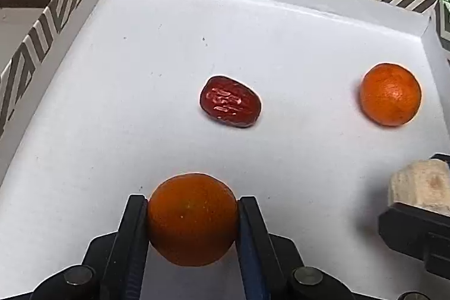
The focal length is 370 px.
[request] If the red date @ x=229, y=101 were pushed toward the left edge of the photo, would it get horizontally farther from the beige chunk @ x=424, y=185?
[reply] yes
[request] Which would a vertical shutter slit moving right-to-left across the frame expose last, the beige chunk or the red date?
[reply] the red date
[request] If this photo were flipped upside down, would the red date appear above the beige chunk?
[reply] no
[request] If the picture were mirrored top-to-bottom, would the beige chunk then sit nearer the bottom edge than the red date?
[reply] no
